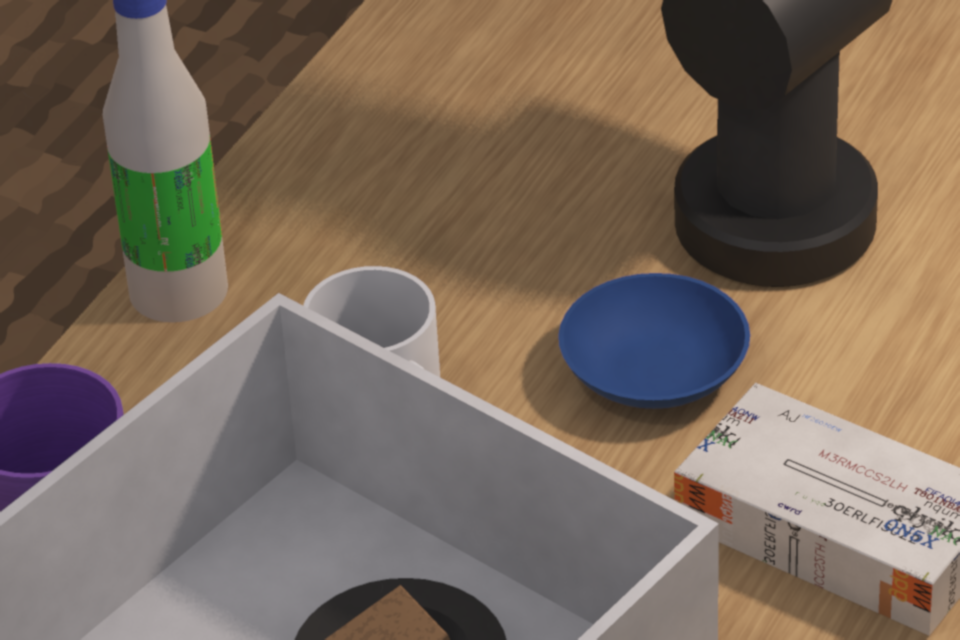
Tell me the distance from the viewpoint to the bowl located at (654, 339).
2.01 m

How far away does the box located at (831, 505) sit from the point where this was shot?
1.85 m

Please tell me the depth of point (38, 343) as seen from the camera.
3.09 m

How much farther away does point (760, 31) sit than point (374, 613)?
0.26 m

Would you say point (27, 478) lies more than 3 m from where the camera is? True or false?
False

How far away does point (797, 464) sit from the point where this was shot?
1.87 m

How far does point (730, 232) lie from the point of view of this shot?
2.03 m

